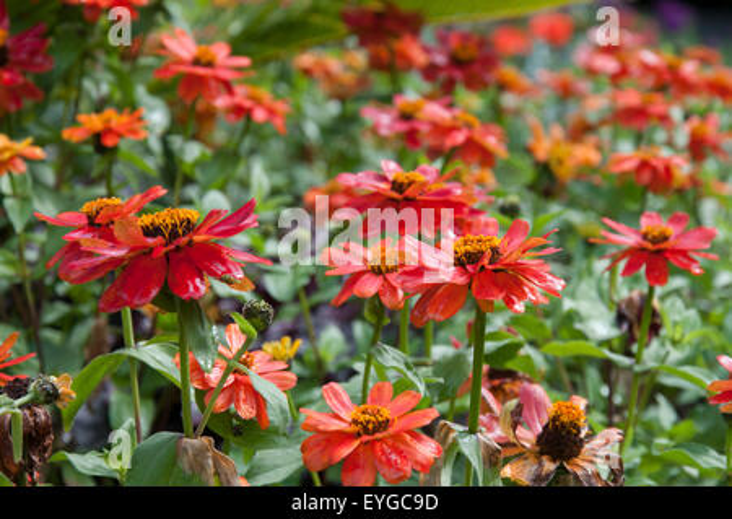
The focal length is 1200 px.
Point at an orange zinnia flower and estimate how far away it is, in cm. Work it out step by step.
Pixel: (370, 436)
Edges: (303, 428), (441, 448)
Apparent size = √((441 − 303)² + (448 − 428)²) = 139 px
Real size ≈ 5.1 cm
Distance = focal length × real size ÷ apparent size = 1200 × 5.1 ÷ 139 = 44.0 cm
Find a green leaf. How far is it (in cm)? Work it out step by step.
Pixel: (111, 366)
Edges: (62, 410), (174, 347)
Apparent size = √((174 − 62)² + (410 − 347)²) = 129 px
Real size ≈ 5.0 cm
Distance = focal length × real size ÷ apparent size = 1200 × 5.0 ÷ 129 = 46.5 cm
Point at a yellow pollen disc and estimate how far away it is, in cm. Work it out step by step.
Pixel: (169, 223)
Edges: (140, 226), (197, 220)
Apparent size = √((197 − 140)² + (226 − 220)²) = 57 px
Real size ≈ 2.1 cm
Distance = focal length × real size ÷ apparent size = 1200 × 2.1 ÷ 57 = 44.2 cm
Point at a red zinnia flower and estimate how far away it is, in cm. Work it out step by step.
Pixel: (169, 256)
Edges: (70, 267), (256, 225)
Apparent size = √((256 − 70)² + (267 − 225)²) = 191 px
Real size ≈ 6.7 cm
Distance = focal length × real size ÷ apparent size = 1200 × 6.7 ÷ 191 = 42.1 cm
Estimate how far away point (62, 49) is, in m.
0.685
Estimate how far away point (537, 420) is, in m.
0.490
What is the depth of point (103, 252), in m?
0.413
